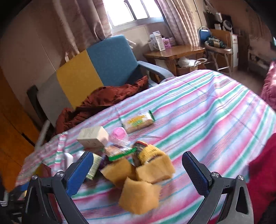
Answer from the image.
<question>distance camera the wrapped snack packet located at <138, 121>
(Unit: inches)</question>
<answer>13.0 in</answer>
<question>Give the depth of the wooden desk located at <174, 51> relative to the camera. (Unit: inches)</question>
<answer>32.2 in</answer>
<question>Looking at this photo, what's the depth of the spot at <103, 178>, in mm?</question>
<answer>245 mm</answer>
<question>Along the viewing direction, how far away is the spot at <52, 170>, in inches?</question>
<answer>12.4 in</answer>
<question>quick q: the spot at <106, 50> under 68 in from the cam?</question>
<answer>yep</answer>
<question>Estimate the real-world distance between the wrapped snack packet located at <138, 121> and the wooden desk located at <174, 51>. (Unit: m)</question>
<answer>0.902 m</answer>
